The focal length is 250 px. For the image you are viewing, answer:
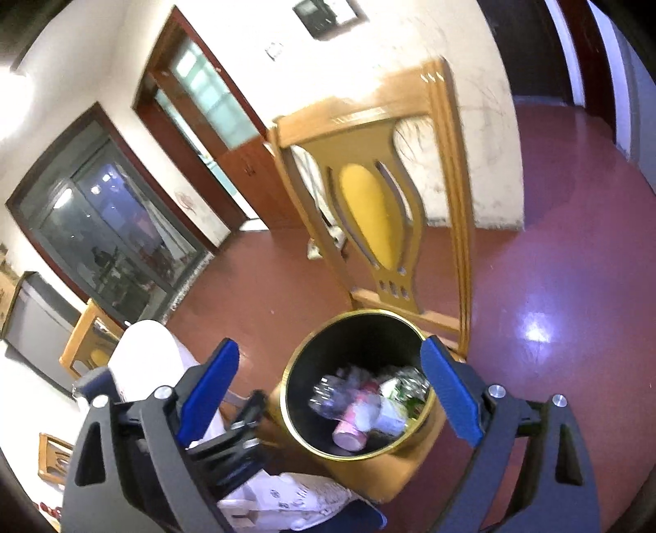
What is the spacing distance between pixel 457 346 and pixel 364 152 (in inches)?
18.03

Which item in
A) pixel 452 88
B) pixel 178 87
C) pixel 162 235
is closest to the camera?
pixel 452 88

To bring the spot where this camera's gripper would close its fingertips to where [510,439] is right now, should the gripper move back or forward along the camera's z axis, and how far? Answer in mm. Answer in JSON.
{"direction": "back", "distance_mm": 82}

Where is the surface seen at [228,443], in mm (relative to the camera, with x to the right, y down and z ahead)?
(-69, 115, 128)

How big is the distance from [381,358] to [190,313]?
2.322 meters

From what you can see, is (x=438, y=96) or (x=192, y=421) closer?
(x=192, y=421)

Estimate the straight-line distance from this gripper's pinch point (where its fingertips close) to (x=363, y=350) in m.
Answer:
0.364

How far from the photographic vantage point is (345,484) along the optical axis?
41.5 cm

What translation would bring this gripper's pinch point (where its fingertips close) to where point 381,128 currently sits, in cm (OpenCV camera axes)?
(7.1, -24.1, 18.7)

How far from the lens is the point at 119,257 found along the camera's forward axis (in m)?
2.043

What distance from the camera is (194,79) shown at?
1.395 metres

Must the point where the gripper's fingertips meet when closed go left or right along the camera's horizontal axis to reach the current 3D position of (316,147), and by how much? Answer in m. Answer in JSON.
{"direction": "left", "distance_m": 0.029}

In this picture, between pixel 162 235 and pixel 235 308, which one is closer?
pixel 235 308

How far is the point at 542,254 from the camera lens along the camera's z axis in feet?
2.972

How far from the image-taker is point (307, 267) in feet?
5.714

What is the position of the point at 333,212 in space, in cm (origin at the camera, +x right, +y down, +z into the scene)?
(0.5, -12.8, 53.6)

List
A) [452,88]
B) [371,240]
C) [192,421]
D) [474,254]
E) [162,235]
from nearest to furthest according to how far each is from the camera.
[192,421], [452,88], [474,254], [371,240], [162,235]

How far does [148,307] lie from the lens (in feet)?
7.780

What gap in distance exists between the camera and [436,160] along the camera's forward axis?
3.486 feet

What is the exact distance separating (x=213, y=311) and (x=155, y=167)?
69.45 inches

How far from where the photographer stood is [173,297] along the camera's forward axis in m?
2.573

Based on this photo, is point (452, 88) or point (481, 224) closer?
point (452, 88)

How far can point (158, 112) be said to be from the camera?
1.903m

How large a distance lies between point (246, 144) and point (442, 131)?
1704 millimetres

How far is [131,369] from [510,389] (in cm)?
121.2

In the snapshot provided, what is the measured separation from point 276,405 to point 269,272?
1408mm

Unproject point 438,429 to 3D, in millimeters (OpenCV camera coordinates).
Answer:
(233, 347, 433)
